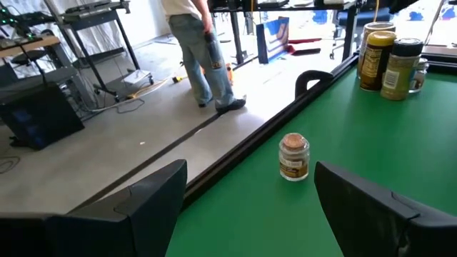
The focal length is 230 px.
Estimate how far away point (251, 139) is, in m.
0.391
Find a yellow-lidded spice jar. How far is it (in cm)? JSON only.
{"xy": [381, 38], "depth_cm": 42.1}
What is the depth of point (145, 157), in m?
1.735
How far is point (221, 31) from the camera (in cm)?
365.1
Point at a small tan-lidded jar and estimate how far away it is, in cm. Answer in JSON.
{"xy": [294, 145], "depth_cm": 29.8}
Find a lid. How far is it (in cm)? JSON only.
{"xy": [408, 46], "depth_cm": 38.8}
